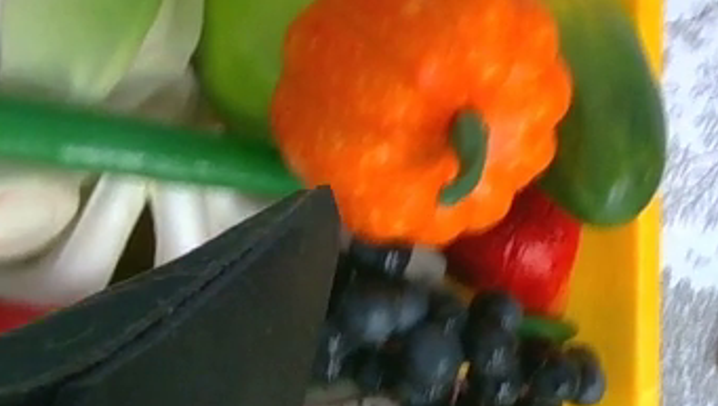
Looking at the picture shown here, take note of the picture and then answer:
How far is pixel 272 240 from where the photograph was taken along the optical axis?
0.124 metres

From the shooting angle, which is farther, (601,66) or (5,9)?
(601,66)

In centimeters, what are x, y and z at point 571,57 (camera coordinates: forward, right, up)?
(27.7, 6.6, 4.5)

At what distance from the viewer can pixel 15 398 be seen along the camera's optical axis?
7.5cm

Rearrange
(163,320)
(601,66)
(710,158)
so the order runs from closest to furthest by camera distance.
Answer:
(163,320)
(601,66)
(710,158)

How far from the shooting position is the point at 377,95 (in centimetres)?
22.2

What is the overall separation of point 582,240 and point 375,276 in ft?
0.376

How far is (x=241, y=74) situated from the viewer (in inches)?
10.65

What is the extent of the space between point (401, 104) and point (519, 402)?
14.7cm

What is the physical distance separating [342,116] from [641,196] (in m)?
0.110

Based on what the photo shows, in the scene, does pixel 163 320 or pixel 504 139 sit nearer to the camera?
pixel 163 320

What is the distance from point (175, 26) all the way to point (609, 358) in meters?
0.206

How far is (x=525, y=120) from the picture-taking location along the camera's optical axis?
0.776ft

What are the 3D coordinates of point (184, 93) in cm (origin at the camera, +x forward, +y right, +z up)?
(27.9, -4.9, 3.2)

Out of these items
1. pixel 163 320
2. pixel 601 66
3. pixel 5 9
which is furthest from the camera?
pixel 601 66

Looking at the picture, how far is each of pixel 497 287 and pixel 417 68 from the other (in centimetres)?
12.9

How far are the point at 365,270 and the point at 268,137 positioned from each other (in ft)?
0.156

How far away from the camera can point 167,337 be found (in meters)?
0.096

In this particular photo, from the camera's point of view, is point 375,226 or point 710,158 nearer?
point 375,226

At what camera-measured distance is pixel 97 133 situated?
247mm

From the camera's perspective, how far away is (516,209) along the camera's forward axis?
32.0 cm

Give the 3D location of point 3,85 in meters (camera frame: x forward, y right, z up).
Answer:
(0.247, -0.086, 0.030)

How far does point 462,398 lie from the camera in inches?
12.29
